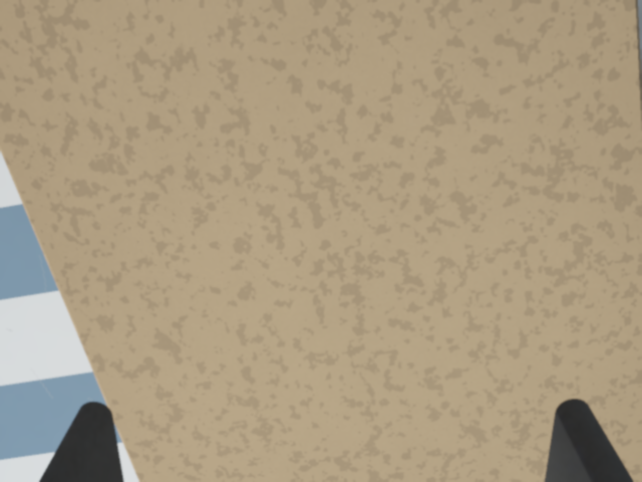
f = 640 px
[request] How far is the surface at (x=245, y=300) from me, looking through this camera?
[reply] 133 millimetres
[request] At what distance from the camera does the box at (x=338, y=226) appear?
[reply] 127 millimetres
[request] Guess how far the surface at (x=588, y=370) is from the lens.
[reply] 139 millimetres
[request] Depth reading at the surface at (x=604, y=208)?
[reply] 126 millimetres
[request] Estimate how far the surface at (x=415, y=306) lies from the box at (x=338, y=226) in the physical scene.
[reply] 24 millimetres
[request] depth from camera for the surface at (x=440, y=122)
[reply] 120 millimetres
[request] Q: distance between the surface at (x=313, y=395) and the surface at (x=604, y=208)?
[reply] 72 millimetres
[request] Can you tell how far the surface at (x=178, y=204) is from the camera?
[reply] 126 millimetres
